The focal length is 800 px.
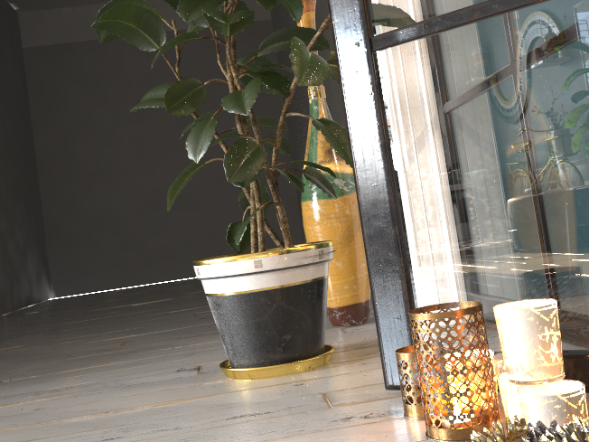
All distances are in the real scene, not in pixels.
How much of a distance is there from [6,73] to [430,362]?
279 inches

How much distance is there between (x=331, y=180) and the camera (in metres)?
2.57

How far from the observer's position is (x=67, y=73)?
8.33 metres

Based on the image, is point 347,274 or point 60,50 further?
point 60,50

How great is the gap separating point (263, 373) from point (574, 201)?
0.90 m

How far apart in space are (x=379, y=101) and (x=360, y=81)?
0.18 feet

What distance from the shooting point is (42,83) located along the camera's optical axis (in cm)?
830

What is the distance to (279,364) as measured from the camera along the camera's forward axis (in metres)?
1.89

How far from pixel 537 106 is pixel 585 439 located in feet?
2.09

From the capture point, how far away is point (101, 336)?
3491 mm

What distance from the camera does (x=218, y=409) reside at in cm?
165

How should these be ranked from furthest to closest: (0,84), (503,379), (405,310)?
(0,84)
(405,310)
(503,379)

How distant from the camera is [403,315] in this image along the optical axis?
1489mm

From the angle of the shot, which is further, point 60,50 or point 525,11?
point 60,50

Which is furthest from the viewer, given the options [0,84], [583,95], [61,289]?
[61,289]

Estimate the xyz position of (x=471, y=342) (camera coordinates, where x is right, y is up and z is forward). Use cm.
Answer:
(27, -19, 124)

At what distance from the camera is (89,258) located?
831 cm

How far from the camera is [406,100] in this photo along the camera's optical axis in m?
1.46

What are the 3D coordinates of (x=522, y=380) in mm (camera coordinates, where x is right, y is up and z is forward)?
(287, -199, 1015)

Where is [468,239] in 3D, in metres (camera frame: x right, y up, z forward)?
(0.31, -0.03, 1.40)

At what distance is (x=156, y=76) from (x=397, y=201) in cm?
727

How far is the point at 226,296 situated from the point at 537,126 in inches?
35.1

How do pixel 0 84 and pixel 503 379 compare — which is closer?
pixel 503 379
